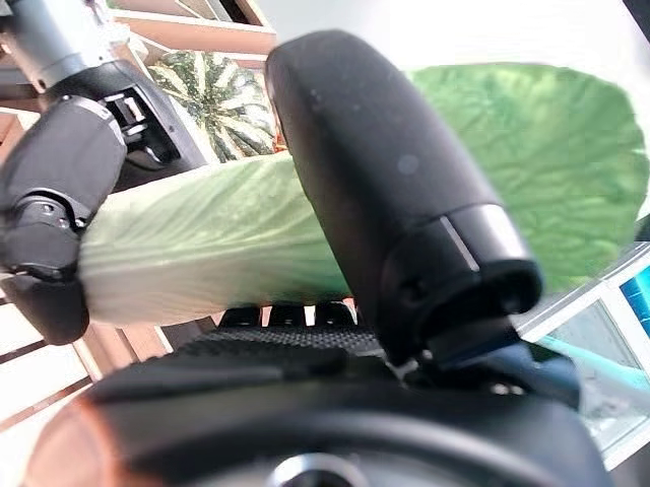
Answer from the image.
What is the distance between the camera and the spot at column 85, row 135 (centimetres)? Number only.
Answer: 14.5
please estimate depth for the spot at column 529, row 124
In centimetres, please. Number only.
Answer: 8.8
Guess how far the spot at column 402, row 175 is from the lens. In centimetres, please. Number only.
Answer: 6.1
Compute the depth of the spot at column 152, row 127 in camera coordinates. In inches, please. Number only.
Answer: 7.0
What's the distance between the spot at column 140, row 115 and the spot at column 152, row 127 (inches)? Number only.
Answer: 0.3
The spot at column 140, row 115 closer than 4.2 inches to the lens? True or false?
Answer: false
